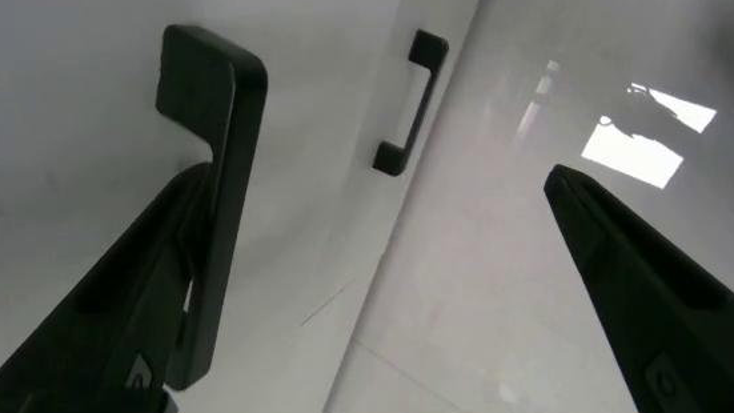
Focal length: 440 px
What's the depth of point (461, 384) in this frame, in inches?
23.6
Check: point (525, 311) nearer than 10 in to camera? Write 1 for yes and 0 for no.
0
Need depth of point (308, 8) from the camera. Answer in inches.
6.8
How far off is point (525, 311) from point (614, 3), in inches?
13.3
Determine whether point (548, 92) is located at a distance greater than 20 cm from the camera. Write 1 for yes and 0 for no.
1
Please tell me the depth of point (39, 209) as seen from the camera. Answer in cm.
11.1
